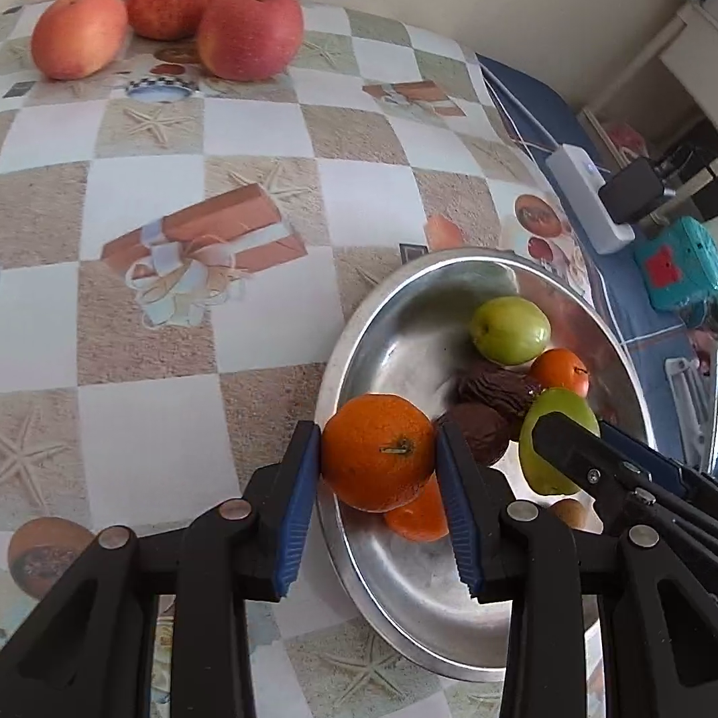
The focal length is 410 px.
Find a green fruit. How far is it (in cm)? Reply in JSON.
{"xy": [509, 328], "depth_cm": 20.5}
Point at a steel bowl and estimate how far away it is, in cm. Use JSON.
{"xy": [405, 343], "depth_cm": 20.9}
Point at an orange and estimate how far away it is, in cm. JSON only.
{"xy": [379, 440], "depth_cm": 10.3}
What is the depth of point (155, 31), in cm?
21.7
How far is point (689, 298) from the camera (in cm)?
32.5
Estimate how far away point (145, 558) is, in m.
0.06
